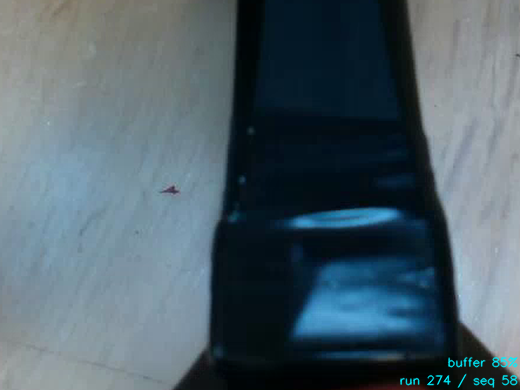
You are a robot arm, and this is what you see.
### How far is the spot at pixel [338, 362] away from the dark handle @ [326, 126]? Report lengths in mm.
roughly 26 mm

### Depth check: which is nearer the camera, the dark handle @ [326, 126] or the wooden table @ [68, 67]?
the dark handle

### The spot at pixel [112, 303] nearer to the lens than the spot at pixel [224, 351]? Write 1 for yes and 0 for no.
0

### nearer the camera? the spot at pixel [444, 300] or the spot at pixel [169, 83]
the spot at pixel [444, 300]

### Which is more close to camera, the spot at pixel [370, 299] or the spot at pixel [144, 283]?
the spot at pixel [370, 299]

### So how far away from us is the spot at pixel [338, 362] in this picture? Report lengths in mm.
roughly 72 mm

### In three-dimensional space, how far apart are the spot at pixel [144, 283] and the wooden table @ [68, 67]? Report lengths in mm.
roughly 74 mm

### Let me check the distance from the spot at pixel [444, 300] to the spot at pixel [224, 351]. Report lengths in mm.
roughly 24 mm

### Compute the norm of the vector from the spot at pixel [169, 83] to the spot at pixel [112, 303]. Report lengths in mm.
roughly 71 mm

